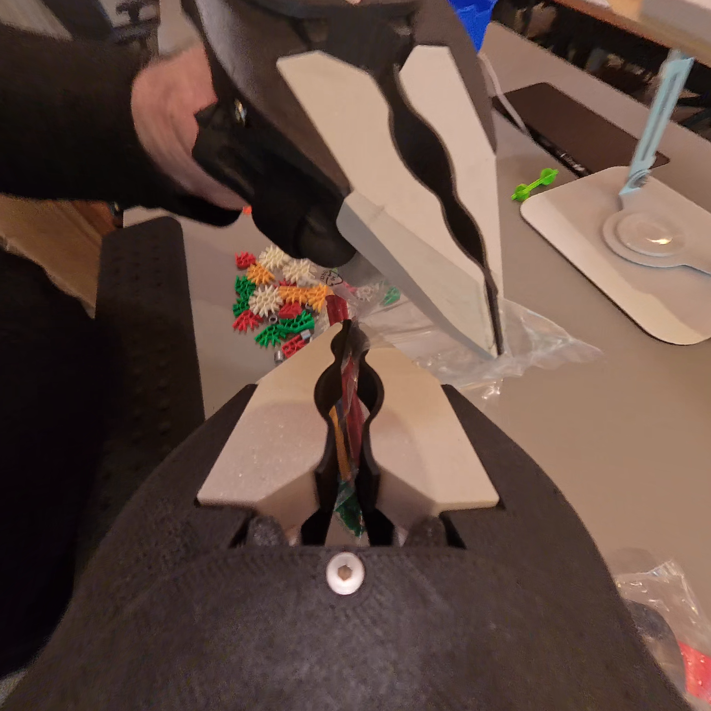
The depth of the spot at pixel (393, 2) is 10 centimetres.
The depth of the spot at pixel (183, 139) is 12 centimetres.
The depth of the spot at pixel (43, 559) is 22 centimetres.
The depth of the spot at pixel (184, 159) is 13 centimetres.
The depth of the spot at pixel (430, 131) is 10 centimetres.
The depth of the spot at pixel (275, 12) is 8 centimetres.
